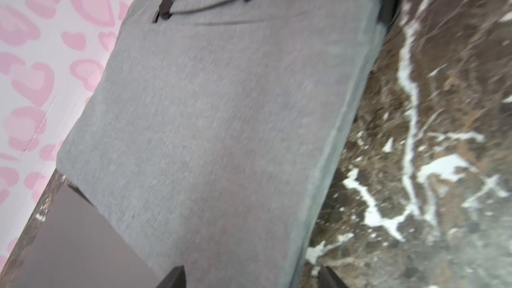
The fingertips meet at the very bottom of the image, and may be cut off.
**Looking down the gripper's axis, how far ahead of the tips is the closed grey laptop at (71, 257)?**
11.0 cm

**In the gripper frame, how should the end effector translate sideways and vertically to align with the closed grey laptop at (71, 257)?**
22.1 cm left, then 12.4 cm down

